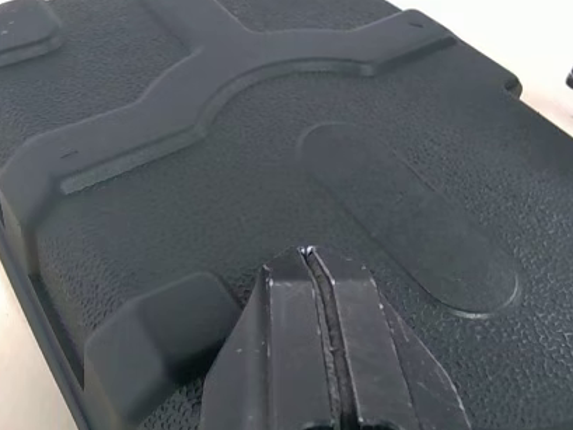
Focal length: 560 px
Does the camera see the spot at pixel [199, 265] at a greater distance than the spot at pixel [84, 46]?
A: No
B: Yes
A

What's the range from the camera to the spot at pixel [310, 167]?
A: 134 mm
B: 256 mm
A

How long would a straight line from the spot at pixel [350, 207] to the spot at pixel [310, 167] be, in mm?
15 mm

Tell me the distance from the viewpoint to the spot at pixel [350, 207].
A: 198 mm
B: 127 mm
B

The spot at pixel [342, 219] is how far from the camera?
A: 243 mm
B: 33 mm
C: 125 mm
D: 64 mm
C

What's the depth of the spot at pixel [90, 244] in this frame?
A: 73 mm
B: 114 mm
B

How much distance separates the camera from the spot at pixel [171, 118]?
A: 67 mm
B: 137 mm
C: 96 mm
B

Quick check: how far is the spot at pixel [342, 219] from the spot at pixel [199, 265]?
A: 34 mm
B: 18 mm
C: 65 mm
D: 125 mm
A

